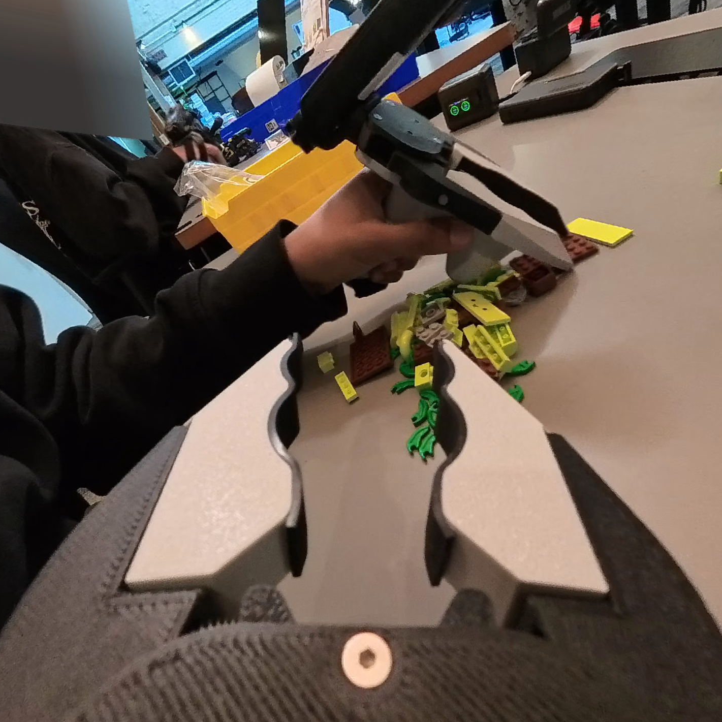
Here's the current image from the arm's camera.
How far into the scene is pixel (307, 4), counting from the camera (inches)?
49.6 in.
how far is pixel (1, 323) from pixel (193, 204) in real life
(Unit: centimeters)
83.4 cm.
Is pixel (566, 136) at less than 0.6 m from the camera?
Yes.
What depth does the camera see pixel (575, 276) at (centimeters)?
26.2 cm.
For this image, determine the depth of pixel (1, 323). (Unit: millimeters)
337 mm.
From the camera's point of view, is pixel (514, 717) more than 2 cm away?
Yes.
